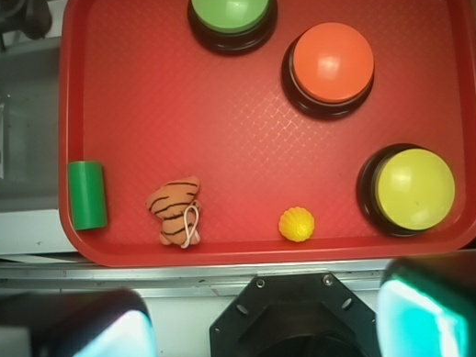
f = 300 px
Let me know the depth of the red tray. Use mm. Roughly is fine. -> 296
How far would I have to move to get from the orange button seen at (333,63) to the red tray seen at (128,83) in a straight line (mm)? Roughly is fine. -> 200
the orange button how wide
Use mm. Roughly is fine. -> 73
